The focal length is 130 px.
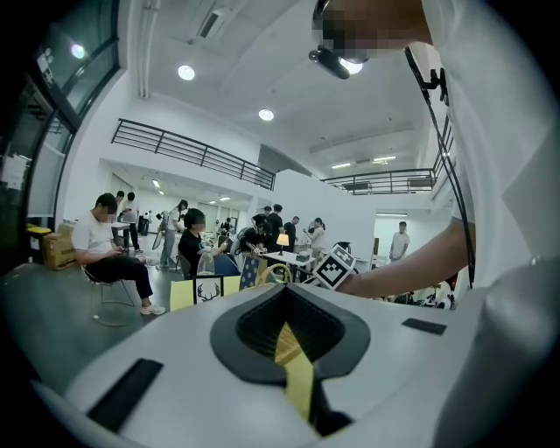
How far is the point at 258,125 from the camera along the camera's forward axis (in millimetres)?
4574

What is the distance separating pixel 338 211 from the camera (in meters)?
3.353

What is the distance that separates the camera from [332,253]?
28.0cm

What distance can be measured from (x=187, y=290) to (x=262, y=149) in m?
6.043

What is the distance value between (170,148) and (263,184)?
363.2cm

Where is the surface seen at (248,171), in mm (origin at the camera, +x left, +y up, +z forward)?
(1284, 1926, 4796)

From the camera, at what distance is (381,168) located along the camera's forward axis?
6049mm

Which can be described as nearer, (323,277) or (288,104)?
(323,277)

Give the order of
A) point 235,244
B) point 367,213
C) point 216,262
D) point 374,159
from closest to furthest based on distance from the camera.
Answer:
point 216,262
point 235,244
point 367,213
point 374,159

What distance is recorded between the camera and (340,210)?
3.317 m

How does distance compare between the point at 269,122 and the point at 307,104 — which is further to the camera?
the point at 269,122

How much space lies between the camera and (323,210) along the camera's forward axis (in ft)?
11.886

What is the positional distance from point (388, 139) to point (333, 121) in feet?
8.408

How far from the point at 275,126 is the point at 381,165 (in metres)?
5.830

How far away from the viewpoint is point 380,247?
444.0 cm

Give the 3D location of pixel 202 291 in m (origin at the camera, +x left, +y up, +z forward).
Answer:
(0.383, -0.337, 0.545)

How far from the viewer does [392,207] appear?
11.975 feet

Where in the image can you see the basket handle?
(273, 272)
